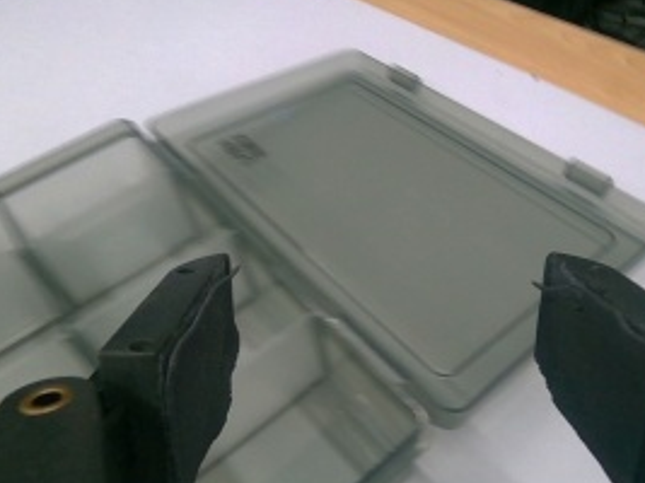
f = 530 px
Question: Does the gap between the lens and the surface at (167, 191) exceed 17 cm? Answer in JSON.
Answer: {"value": true}

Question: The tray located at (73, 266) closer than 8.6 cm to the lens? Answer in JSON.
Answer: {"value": false}

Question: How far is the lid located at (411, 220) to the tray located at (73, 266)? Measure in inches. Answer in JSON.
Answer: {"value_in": 5.7}

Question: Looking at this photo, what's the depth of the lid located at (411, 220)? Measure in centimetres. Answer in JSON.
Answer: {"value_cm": 24.1}

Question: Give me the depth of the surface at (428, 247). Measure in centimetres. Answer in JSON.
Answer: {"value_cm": 23.0}

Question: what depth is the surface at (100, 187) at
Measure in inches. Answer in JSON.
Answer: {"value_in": 10.1}

